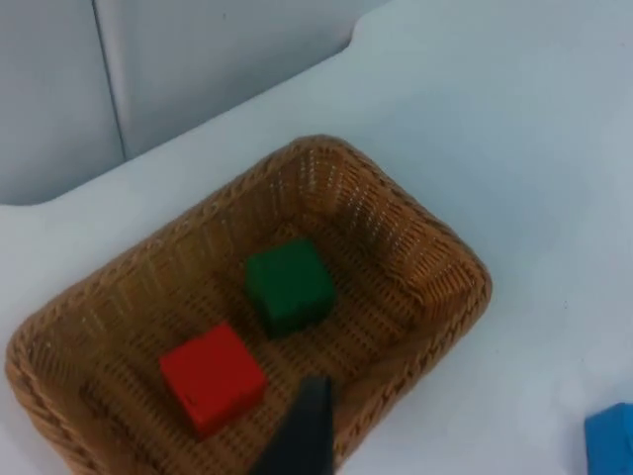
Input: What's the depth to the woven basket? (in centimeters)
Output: 46.2cm
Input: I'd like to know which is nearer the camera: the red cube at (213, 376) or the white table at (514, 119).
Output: The red cube
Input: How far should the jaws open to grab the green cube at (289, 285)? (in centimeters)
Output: 6.0cm
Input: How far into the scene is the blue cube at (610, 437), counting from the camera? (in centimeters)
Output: 42.9cm
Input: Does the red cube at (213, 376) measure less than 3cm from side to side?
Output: No
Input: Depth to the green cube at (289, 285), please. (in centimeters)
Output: 41.5cm
